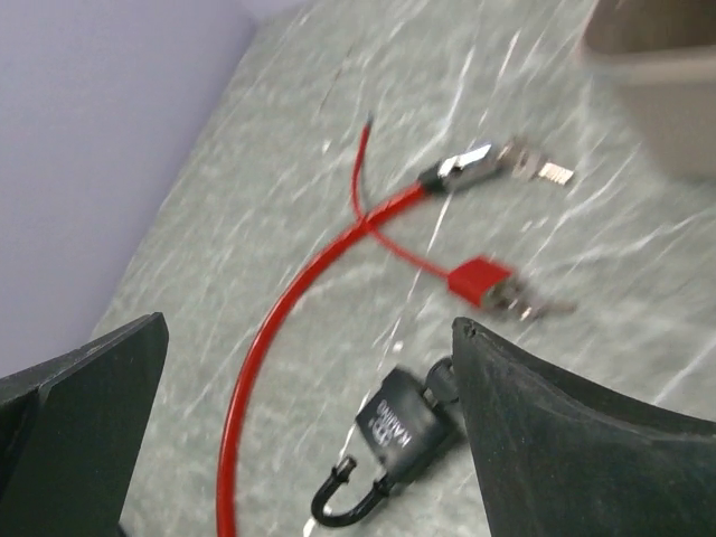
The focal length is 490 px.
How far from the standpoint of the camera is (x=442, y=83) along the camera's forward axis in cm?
45.4

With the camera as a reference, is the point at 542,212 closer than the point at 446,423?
No

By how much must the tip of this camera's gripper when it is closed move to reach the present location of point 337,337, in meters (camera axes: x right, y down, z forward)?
(-0.001, 0.038, 0.247)

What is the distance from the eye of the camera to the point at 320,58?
2.031 ft

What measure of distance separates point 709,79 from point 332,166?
0.346 metres

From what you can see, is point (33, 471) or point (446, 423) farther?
point (446, 423)

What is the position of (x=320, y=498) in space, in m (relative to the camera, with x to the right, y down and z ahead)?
(-0.025, 0.153, 0.321)

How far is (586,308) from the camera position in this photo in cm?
29.1

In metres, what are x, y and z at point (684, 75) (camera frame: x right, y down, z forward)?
(0.131, -0.078, 0.203)

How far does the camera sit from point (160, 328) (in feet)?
0.467

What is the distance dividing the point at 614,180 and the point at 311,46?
0.471 meters

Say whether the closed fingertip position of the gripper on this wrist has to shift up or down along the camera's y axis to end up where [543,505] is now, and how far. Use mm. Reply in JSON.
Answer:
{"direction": "down", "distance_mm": 24}

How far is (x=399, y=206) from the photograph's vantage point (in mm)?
408

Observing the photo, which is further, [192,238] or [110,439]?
[192,238]

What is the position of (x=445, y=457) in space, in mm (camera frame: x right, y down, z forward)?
(53, 115, 300)

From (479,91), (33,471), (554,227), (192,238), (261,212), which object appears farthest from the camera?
(192,238)

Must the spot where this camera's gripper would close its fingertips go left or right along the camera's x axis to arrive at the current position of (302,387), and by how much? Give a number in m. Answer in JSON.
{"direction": "left", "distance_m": 0.030}

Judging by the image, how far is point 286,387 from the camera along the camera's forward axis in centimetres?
40.4

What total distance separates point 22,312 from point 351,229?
51.5cm

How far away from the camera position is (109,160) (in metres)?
0.687

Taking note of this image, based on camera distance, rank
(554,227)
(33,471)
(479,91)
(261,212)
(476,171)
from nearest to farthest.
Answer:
(33,471) → (554,227) → (476,171) → (479,91) → (261,212)

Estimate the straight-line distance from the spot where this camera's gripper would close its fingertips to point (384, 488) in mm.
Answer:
194

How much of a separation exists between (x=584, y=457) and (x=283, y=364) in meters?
0.362

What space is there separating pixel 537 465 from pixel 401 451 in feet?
0.705

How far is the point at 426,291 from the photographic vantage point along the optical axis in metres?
0.363

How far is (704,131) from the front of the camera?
23.6cm

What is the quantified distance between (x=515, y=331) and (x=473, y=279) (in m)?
0.041
